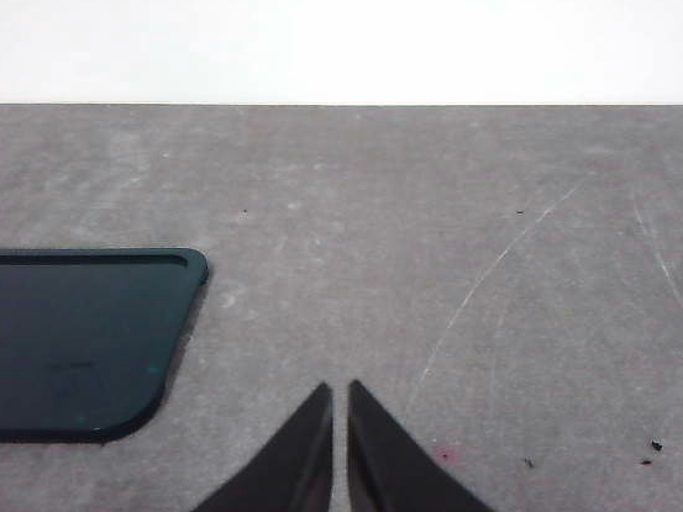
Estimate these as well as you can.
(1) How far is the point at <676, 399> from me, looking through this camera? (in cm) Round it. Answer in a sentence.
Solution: Seen from the camera, the point at <676, 399> lies at a depth of 28 centimeters.
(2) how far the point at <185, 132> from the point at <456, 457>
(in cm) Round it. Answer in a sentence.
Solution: Going straight from the point at <185, 132> to the point at <456, 457> covers 48 centimeters.
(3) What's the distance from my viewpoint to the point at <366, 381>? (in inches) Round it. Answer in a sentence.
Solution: The point at <366, 381> lies at roughly 12 inches from the camera.
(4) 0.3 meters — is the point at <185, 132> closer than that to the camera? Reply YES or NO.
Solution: NO
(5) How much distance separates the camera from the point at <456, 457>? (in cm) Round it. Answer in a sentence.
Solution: The distance from the camera to the point at <456, 457> is 25 centimeters.
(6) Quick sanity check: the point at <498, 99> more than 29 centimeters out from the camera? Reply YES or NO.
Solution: YES
